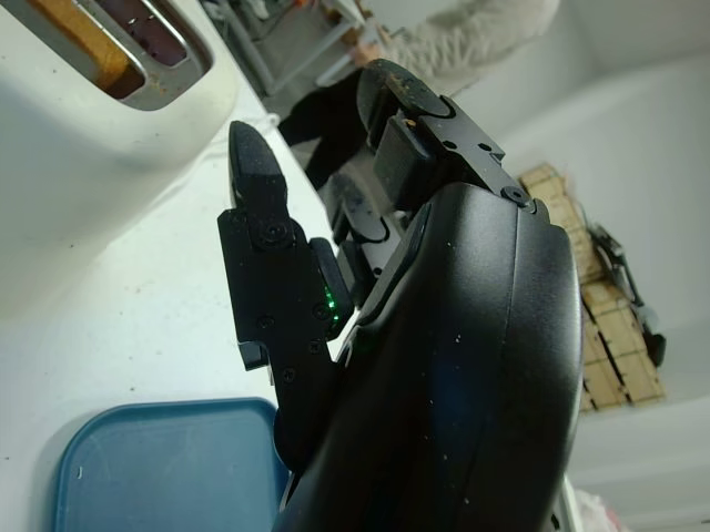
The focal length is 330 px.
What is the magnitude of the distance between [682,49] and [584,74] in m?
0.670

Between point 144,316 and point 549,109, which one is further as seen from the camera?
point 549,109

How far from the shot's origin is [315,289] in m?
0.078

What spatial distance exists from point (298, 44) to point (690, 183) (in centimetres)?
314.1

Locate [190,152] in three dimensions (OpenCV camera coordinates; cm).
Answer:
(-5.9, -4.2, 12.9)

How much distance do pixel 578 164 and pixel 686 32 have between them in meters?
1.168

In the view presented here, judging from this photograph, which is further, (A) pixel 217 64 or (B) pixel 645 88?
(B) pixel 645 88

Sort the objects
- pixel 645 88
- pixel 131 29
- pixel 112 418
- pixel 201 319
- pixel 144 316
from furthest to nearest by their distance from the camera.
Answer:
pixel 645 88 → pixel 201 319 → pixel 144 316 → pixel 112 418 → pixel 131 29

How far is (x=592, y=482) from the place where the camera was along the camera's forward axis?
2.959 metres

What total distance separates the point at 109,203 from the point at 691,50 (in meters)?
3.815

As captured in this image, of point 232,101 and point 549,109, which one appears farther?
point 549,109

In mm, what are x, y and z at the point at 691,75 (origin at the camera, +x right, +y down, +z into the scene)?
(2594, -1372, 2350)

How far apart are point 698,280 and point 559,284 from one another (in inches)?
142.38

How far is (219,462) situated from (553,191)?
3170 millimetres

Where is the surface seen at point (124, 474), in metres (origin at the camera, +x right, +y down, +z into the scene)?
(-0.131, 0.129, 0.198)

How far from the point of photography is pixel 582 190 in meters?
2.738

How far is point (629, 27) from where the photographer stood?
2480 mm

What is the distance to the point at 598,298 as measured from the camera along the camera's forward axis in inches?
103.85

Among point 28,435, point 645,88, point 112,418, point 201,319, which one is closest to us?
point 28,435

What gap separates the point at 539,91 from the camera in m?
2.800

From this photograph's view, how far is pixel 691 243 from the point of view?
2.470 metres

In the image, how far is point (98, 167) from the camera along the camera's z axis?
4.11 inches

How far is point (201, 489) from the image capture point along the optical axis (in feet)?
0.754
